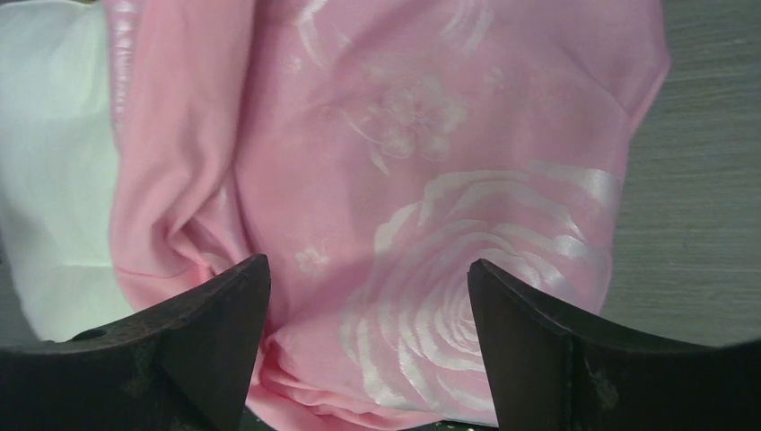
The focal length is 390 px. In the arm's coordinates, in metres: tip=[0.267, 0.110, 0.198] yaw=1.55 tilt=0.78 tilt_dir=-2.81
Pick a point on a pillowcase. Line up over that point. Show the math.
Pillowcase: pixel (432, 180)
Spot straight below the gripper: (408, 236)
Error right in the picture ≈ 0.013 m
Error up in the picture ≈ 0.030 m
Picture right, in the arm's axes = (cos(yaw), sin(yaw)) = (cos(1.55), sin(1.55)) = (0.021, 1.000)
Picture up, in the arm's axes = (-sin(yaw), cos(yaw)) = (-1.000, 0.021)
Move = error right · picture right + error up · picture up = 0.013 · (0.021, 1.000) + 0.030 · (-1.000, 0.021) = (-0.030, 0.014) m
New position = tip + move = (0.267, 0.110) + (-0.030, 0.014) = (0.237, 0.124) m
Distance to move = √((-0.030)² + 0.014²) = 0.033 m
Lined up before the move (within 0.02 m)? 0.033 ≥ 0.02, so no
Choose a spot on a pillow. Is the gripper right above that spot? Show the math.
Pillow: pixel (55, 153)
Spot straight below the gripper: (408, 236)
Error right in the picture ≈ -0.309 m
Error up in the picture ≈ 0.046 m
Picture right, in the arm's axes = (cos(yaw), sin(yaw)) = (cos(1.55), sin(1.55)) = (0.021, 1.000)
Picture up, in the arm's axes = (-sin(yaw), cos(yaw)) = (-1.000, 0.021)
Move = error right · picture right + error up · picture up = -0.309 · (0.021, 1.000) + 0.046 · (-1.000, 0.021) = (-0.052, -0.308) m
New position = tip + move = (0.267, 0.110) + (-0.052, -0.308) = (0.215, -0.198) m
Distance to move = √((-0.052)² + (-0.308)²) = 0.312 m
Lined up (within 0.02 m)? 0.312 ≥ 0.02, so no
